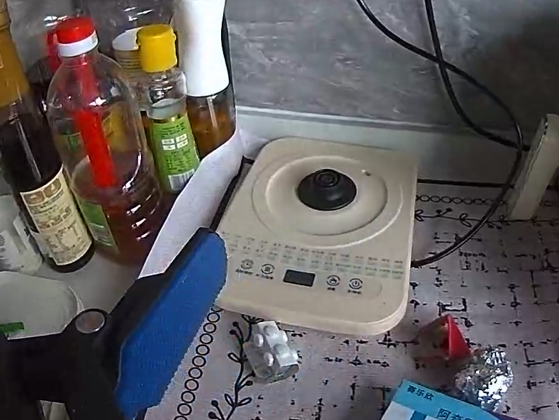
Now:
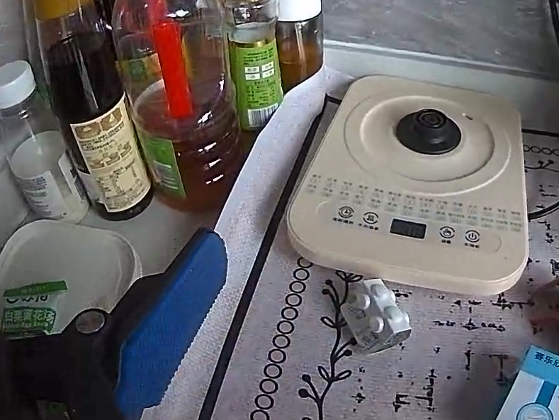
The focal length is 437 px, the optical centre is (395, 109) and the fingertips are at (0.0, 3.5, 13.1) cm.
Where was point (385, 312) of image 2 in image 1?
[274, 349]
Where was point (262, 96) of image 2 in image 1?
[179, 163]
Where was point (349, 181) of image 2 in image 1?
[252, 237]
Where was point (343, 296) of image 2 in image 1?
[247, 336]
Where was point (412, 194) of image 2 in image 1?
[306, 247]
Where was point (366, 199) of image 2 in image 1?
[265, 252]
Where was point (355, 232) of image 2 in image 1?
[254, 281]
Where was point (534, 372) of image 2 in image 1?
[405, 403]
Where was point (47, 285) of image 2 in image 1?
[9, 326]
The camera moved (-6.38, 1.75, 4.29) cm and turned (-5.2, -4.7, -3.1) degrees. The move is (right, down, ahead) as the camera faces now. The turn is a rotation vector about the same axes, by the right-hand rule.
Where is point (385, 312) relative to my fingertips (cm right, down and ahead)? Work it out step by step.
Match in image 1: (274, 349)
Lens distortion: too large to triangulate
Depth ≈ 24.1 cm
Right of the camera ≈ -0.6 cm
Down from the camera ≈ 12.1 cm
Offset = (right, down, depth) - fingertips = (-0.6, 12.1, 24.1) - (0.0, 3.5, 13.1) = (-0.6, 8.6, 11.0) cm
Between the fingers? no
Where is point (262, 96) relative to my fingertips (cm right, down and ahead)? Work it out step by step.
Match in image 1: (179, 163)
Lens distortion: too large to triangulate
Depth ≈ 34.9 cm
Right of the camera ≈ -11.0 cm
Down from the camera ≈ -1.1 cm
Offset = (right, down, depth) - fingertips = (-11.0, -1.1, 34.9) - (0.0, 3.5, 13.1) = (-11.0, -4.6, 21.8) cm
Between the fingers? no
